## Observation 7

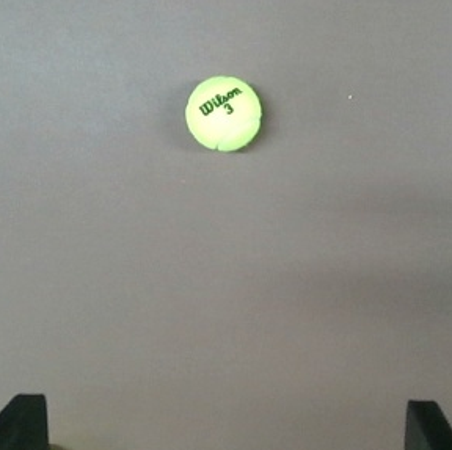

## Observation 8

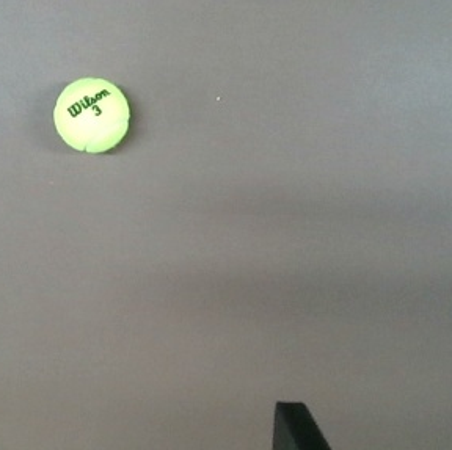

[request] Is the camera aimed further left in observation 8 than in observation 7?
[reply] no
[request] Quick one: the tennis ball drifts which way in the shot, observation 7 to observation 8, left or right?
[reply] left
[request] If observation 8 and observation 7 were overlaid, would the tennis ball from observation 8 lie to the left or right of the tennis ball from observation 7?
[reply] left
